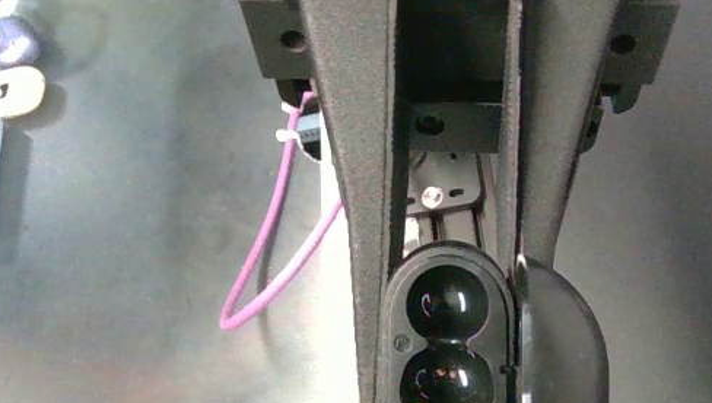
dist the point at (534,373) to the point at (558,98) in m? No need to be exact. Use a full sentence. The vector from the point at (534,373) to the point at (558,98) has a length of 0.05 metres.
Is the point at (709,146) further away from the camera than the point at (359,40)? Reply YES or NO. YES
Okay, the point at (164,348) versus the point at (512,273): which one's closer to the camera? Use a full sentence. In this photo, of the point at (164,348) and the point at (512,273), the one closer to the camera is the point at (512,273).
What is the distance between the camera and the point at (558,98) in m? No need to be exact. Use a full sentence. The point at (558,98) lies at roughly 0.11 metres from the camera.
